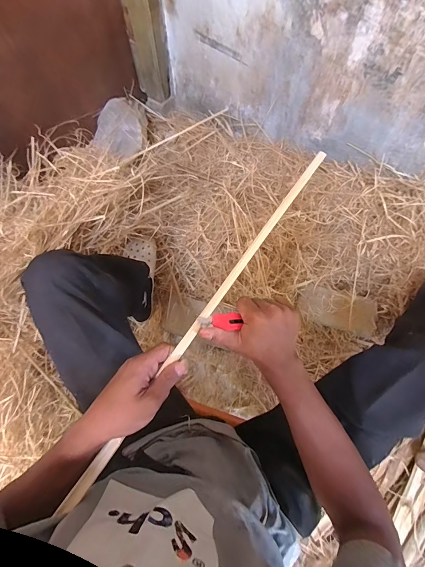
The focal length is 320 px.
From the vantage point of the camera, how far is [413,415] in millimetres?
469

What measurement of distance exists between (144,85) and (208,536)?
4.094ft

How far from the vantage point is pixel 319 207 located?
888mm

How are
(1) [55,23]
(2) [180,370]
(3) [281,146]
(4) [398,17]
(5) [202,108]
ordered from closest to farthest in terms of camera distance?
(2) [180,370] < (4) [398,17] < (1) [55,23] < (3) [281,146] < (5) [202,108]

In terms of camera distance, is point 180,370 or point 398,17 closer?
point 180,370

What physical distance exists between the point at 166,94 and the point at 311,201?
65.3 cm

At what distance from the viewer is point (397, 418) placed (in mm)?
468

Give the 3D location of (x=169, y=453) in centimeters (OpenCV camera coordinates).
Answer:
(-6.4, 25.5, 47.9)

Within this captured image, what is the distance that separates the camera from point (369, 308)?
2.809 ft

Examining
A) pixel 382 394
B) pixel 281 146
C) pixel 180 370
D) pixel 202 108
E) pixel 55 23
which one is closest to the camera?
pixel 180 370

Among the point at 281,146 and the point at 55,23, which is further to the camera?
the point at 281,146

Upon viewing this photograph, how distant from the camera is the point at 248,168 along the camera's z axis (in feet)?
3.362

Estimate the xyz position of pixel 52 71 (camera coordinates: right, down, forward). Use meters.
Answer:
(-0.432, -0.574, 0.869)

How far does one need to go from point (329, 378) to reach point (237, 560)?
0.314 meters

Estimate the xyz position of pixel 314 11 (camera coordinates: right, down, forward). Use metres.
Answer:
(0.221, -0.588, 0.693)

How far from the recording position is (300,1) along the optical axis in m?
0.695

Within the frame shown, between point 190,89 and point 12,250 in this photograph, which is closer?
point 12,250

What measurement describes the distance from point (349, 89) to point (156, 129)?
0.675m

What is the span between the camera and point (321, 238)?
910 millimetres

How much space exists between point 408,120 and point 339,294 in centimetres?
44.2

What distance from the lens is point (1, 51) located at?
745 millimetres

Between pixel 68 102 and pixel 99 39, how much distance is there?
196 mm

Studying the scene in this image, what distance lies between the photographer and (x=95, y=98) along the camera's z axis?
40.68 inches
